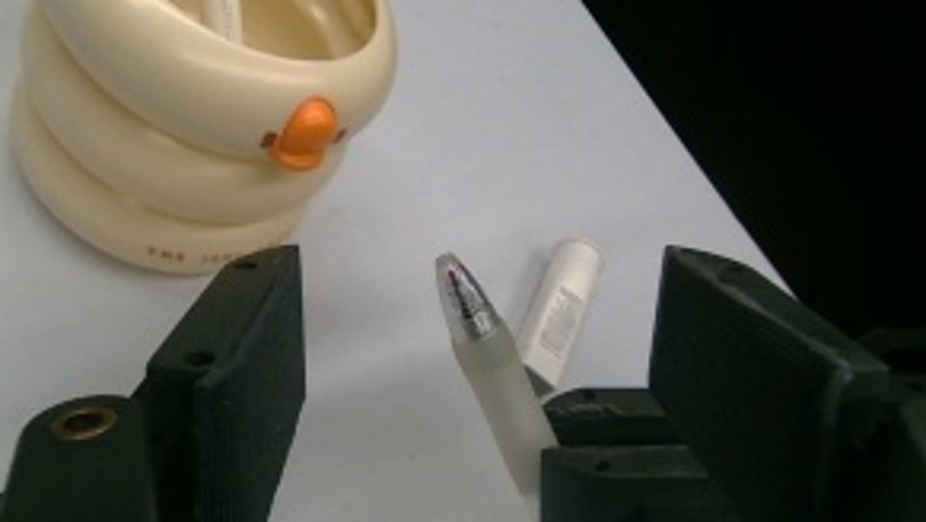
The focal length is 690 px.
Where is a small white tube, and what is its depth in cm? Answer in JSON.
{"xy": [558, 310], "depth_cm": 30.9}
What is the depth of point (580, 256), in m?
0.335
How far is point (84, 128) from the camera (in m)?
0.185
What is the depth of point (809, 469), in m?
0.075
